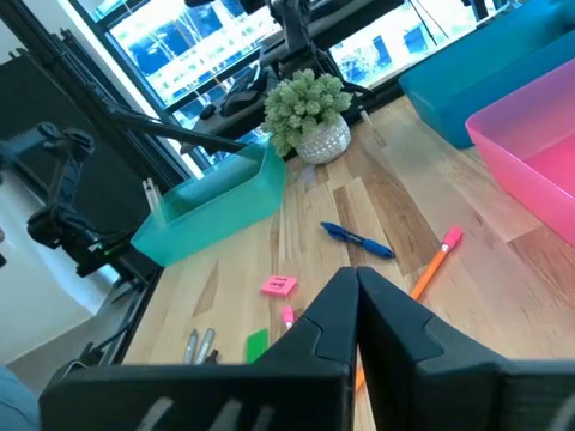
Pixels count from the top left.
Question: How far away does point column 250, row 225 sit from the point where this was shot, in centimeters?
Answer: Around 61.4 centimeters.

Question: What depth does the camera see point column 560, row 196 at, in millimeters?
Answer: Around 222 millimeters.

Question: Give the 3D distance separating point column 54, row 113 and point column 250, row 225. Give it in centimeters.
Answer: Around 258.5 centimeters.

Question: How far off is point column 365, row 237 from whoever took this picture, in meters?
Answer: Around 0.417 meters.

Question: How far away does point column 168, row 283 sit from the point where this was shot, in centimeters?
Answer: Around 61.3 centimeters.

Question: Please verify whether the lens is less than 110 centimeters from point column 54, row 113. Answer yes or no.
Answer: No.

